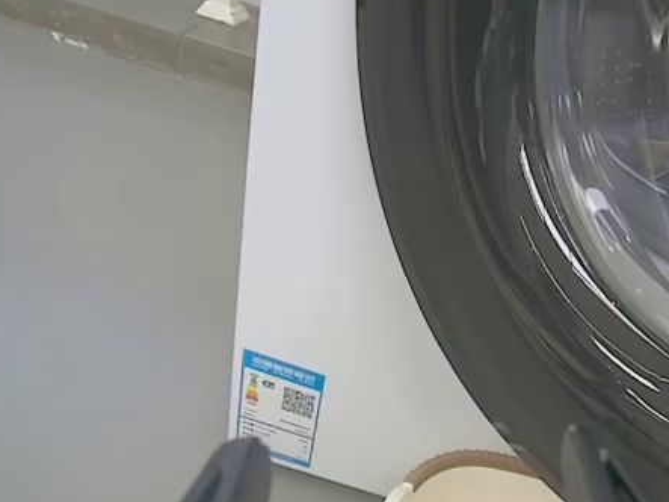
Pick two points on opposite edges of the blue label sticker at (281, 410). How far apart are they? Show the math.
Actual span ≈ 6.3 cm
Edge pixels: (239, 403), (318, 416)
Apparent span = √((318 − 239)² + (416 − 403)²) = 80 px
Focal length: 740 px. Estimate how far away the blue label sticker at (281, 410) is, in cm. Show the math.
Distance = focal length × actual span / apparent span = 740 × 6.3 / 80 = 58.3 cm
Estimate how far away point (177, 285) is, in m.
0.777
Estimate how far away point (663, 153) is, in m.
0.429
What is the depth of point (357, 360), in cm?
52.4
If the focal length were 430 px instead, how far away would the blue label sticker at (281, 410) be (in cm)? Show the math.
Distance = focal length × actual span / apparent span = 430 × 6.3 / 80 = 33.9 cm
